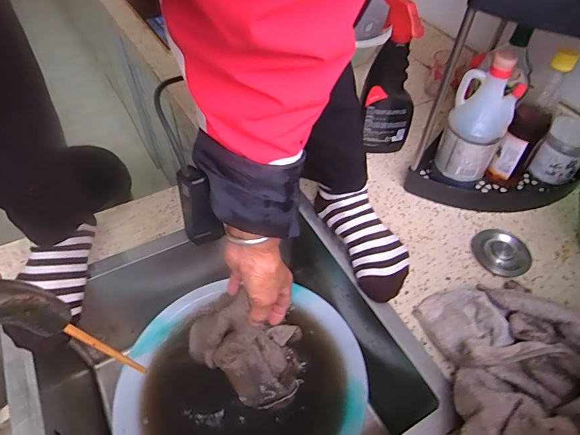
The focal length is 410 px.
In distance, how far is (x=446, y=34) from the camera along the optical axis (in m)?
0.776

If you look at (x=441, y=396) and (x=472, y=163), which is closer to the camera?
(x=441, y=396)

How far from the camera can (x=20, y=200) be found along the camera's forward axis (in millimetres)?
455

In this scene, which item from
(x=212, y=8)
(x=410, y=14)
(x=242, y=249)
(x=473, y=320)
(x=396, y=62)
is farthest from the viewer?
(x=396, y=62)

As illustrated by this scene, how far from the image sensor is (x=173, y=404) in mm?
571

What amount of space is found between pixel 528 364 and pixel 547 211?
1.022 ft

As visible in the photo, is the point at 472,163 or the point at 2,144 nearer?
the point at 2,144

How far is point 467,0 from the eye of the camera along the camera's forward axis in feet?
1.430

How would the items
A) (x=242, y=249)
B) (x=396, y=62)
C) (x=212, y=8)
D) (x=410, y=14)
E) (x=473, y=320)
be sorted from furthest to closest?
(x=396, y=62)
(x=410, y=14)
(x=473, y=320)
(x=242, y=249)
(x=212, y=8)

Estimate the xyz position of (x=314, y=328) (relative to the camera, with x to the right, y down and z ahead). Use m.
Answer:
(0.039, 0.172, 0.628)

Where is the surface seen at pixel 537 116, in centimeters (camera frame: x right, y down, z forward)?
(34.0, -14.0, 53.5)

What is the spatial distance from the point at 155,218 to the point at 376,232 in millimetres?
331

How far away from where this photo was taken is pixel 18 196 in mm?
452

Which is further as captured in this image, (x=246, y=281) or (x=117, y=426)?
(x=117, y=426)

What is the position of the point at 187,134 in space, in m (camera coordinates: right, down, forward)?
(-0.239, -0.196, 0.971)

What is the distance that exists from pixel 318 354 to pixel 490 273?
276 millimetres

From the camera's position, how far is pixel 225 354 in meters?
0.561

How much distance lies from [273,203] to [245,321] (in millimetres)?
222

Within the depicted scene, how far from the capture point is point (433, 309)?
0.508m

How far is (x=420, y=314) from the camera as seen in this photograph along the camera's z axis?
0.510 m

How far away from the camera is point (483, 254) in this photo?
56.3cm

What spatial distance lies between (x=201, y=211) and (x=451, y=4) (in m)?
0.667

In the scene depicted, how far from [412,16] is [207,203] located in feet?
1.252
